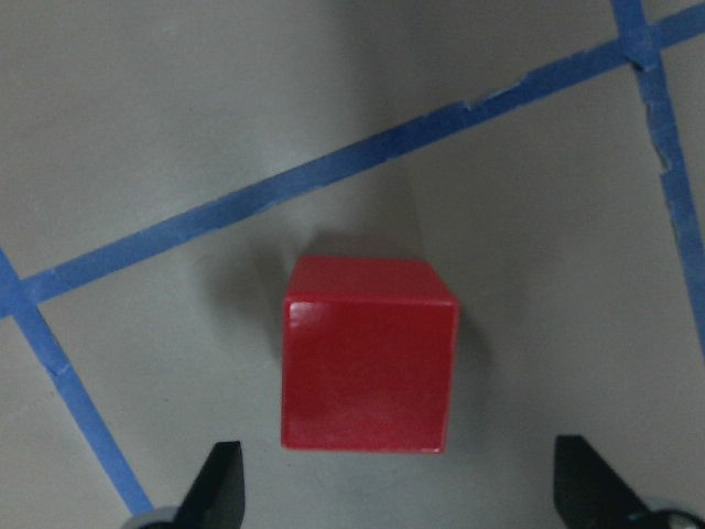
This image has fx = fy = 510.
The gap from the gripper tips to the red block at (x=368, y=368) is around 3.3 cm.
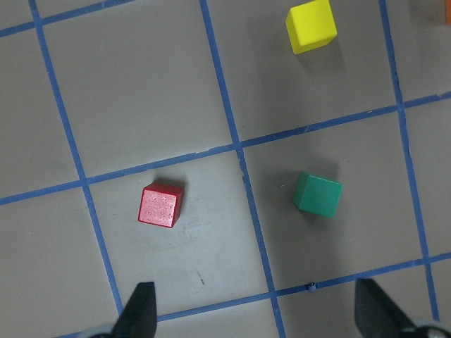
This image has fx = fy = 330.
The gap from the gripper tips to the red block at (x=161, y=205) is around 30.2 cm.
